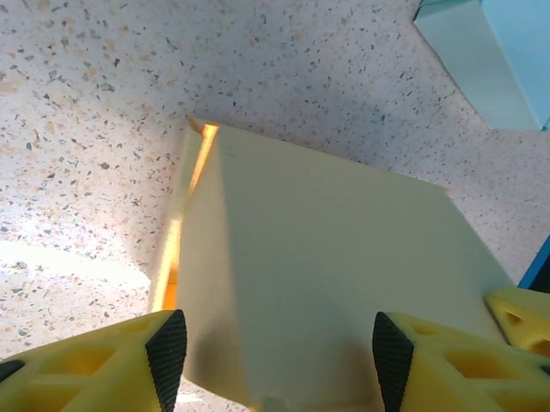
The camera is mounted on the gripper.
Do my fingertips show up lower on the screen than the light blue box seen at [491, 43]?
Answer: yes
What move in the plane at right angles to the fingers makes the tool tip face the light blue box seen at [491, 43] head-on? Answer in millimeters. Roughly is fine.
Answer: 132 to the right, then 69 up
